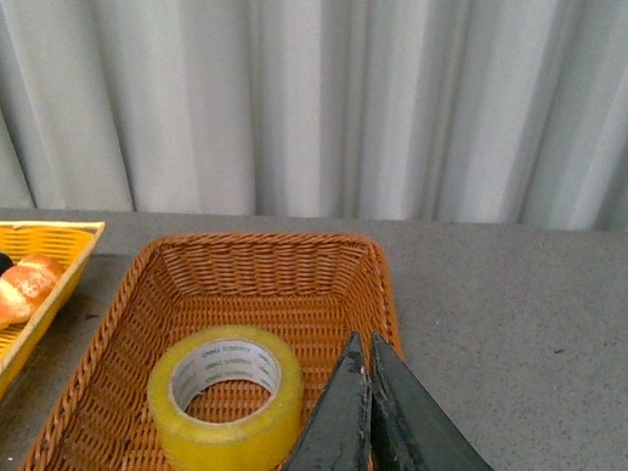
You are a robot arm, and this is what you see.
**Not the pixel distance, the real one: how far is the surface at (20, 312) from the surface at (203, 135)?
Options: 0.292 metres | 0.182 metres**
0.292 metres

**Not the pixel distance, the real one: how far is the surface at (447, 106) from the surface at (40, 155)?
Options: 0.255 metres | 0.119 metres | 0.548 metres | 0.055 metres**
0.548 metres

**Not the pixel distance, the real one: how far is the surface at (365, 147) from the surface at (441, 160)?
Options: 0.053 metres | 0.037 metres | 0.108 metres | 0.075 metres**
0.108 metres

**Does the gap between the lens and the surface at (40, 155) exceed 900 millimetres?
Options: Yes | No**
No

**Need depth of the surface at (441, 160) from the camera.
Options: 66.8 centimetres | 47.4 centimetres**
66.8 centimetres

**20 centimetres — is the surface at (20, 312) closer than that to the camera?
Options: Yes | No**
No

